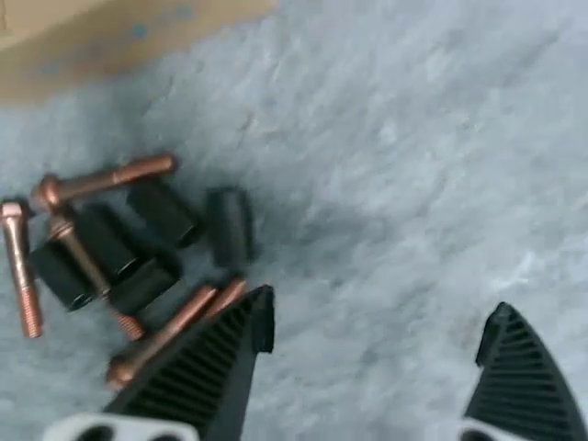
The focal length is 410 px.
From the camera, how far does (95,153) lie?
0.205 meters

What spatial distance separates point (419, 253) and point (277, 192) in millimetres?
66

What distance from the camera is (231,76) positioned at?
0.186 m

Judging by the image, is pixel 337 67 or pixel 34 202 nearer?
pixel 337 67

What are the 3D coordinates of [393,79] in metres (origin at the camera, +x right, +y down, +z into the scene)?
(0.036, -0.058, 0.170)

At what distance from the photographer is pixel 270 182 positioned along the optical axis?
0.604 feet

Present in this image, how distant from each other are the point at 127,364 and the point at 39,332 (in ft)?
0.193

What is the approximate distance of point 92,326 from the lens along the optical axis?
0.216 metres

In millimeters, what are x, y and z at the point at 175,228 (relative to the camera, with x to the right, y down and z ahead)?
(-59, 3, 190)

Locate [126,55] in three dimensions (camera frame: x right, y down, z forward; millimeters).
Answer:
(-83, -77, 195)

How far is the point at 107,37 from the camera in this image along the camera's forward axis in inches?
6.91

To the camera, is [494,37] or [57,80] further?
[57,80]

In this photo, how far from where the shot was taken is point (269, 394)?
0.196 meters

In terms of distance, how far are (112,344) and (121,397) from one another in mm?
152

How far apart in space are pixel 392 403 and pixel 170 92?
174 millimetres

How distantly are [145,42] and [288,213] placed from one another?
0.100 meters

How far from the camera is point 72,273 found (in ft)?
0.654

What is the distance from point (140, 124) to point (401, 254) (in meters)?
0.136

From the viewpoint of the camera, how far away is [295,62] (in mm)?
179

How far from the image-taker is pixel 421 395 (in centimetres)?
17.9

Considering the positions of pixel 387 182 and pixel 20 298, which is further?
pixel 20 298
